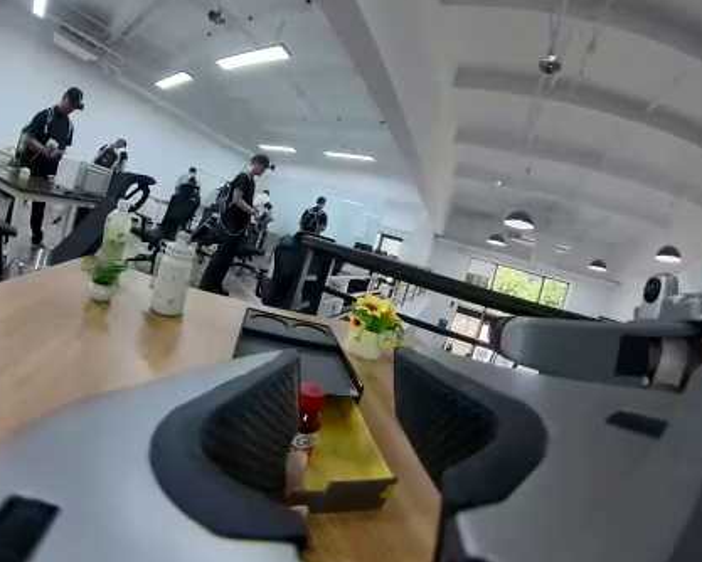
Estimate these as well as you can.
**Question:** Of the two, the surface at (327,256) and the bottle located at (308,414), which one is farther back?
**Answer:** The surface at (327,256).

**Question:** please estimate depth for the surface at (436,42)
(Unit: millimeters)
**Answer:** Approx. 1813 millimeters.

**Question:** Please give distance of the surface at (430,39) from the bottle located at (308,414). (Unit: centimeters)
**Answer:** Approx. 285.2 centimeters.

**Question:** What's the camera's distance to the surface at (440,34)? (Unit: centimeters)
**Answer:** Approx. 179.8 centimeters.

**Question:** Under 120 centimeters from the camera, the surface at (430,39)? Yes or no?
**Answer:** No.

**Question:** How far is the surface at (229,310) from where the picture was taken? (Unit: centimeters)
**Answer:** Approx. 69.1 centimeters.

